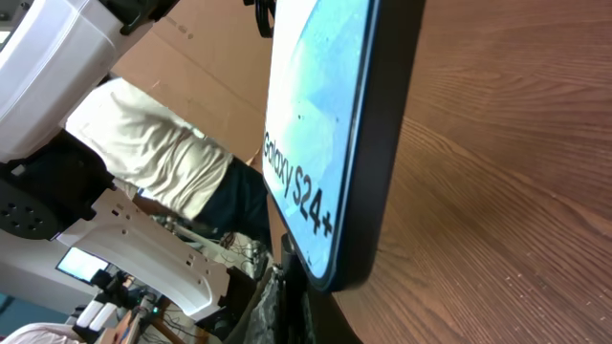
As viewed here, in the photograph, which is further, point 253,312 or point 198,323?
point 198,323

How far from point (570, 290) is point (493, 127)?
9.11 inches

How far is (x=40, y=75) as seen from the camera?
0.863 ft

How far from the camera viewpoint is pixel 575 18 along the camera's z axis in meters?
0.419

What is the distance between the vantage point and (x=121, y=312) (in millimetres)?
1854

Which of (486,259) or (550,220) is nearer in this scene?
(550,220)

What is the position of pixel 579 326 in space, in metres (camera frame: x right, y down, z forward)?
(0.217, 0.123, 0.243)

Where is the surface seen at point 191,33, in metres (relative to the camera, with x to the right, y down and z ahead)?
(-0.286, -0.351, 0.791)

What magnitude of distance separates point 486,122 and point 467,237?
0.586ft

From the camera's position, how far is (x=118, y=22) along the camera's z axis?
0.801ft

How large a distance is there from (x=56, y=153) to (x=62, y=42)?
166mm

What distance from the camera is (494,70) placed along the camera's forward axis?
48.5 cm

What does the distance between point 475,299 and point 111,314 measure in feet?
6.917

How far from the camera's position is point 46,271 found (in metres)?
3.475

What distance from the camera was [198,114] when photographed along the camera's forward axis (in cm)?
86.6

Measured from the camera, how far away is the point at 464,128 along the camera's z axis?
46.5cm

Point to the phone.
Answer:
[320,124]

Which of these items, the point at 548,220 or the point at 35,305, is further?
the point at 35,305
